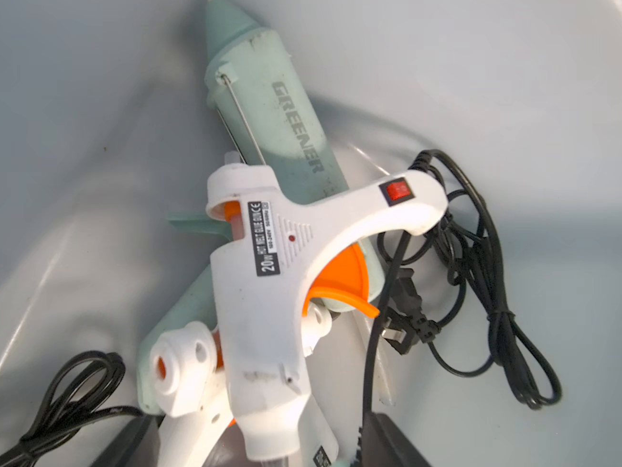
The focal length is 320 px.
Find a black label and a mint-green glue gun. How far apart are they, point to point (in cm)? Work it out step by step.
Black label: at (265, 238), depth ≈ 13.1 cm
Mint-green glue gun: at (273, 115), depth ≈ 14.6 cm
Gap in the image plane ≈ 5.2 cm
Depth gap = 14.6 - 13.1 = 1.5 cm
Straight-line distance = √(gap in the image plane² + depth gap²) = √(5.2² + 1.5²) = 5.4 cm
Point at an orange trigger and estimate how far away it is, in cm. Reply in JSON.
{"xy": [341, 277], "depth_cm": 14.1}
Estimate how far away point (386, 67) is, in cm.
14.7
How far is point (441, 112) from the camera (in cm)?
15.6
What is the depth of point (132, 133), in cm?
16.2
